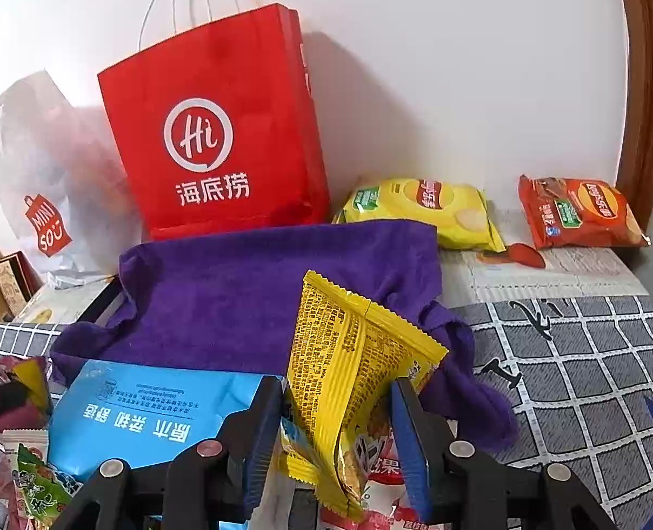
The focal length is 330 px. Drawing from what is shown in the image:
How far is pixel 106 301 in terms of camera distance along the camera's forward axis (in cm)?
30.7

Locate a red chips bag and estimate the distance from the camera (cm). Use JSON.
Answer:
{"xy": [577, 212], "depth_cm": 32.6}

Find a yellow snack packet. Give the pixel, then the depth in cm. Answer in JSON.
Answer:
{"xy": [345, 355], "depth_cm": 10.4}

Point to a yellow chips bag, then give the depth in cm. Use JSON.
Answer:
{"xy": [420, 209], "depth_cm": 35.3}

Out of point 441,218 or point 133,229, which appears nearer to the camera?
point 441,218

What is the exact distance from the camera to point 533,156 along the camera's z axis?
1.252 ft

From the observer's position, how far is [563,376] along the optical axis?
0.18 metres

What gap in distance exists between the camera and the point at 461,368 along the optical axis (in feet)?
0.60

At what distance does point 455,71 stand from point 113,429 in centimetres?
47.2

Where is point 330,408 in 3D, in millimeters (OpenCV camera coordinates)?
(1, 46, 99)

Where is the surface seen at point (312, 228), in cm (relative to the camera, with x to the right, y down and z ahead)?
(-1.5, -3.9, 34.7)

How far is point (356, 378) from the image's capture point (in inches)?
3.96

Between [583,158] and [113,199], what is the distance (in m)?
0.66

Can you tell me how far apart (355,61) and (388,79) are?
0.05 metres

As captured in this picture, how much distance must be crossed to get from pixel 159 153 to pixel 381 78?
0.901ft

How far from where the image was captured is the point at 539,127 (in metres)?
0.36

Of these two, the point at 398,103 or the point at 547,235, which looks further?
the point at 398,103

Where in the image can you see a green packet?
(37, 490)

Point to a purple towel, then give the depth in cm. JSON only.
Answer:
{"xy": [264, 285], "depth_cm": 32.4}

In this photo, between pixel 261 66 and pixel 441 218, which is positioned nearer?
pixel 261 66

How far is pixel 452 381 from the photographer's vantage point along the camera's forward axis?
0.536 ft

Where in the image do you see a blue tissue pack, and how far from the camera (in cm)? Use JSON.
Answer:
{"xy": [151, 414], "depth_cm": 13.9}

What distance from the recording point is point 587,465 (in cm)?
12.2
